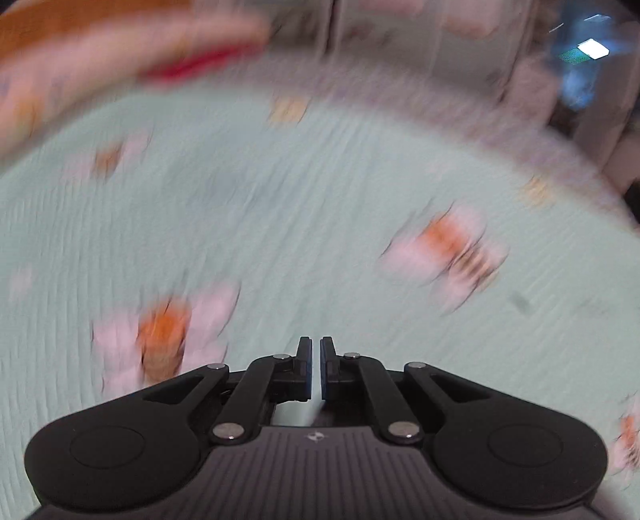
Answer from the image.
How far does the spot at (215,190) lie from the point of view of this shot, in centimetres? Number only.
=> 35.5
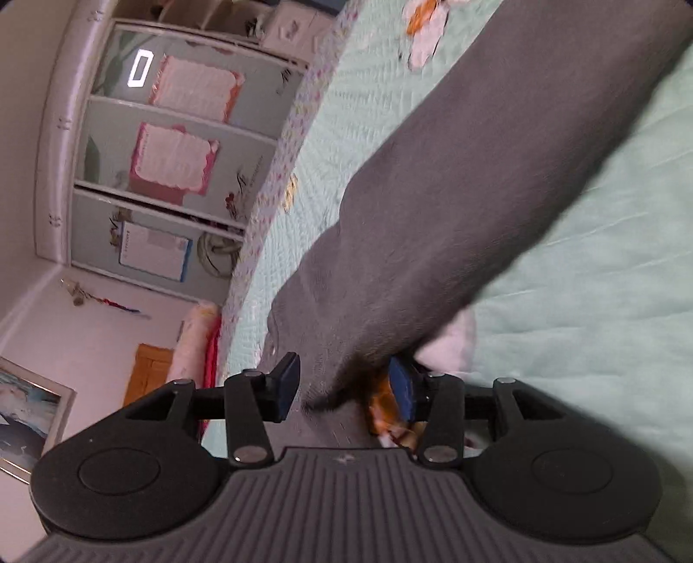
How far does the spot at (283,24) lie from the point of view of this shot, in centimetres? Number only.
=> 154.8
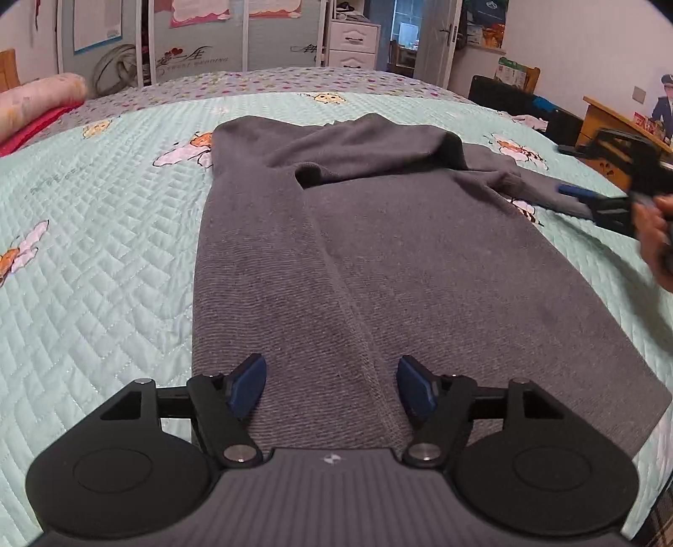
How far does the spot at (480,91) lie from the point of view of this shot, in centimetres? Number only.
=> 141.6
